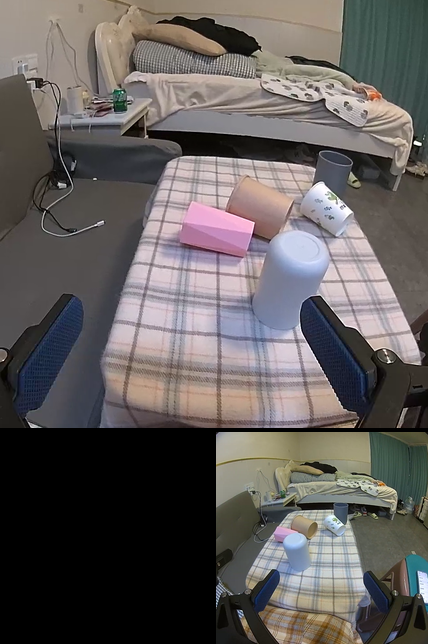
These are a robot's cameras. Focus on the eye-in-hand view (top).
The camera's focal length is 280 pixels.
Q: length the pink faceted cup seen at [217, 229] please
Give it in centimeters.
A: 9.8 cm
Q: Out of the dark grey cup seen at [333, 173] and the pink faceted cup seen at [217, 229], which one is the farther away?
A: the dark grey cup
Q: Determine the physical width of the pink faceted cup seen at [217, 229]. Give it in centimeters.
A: 5.9 cm
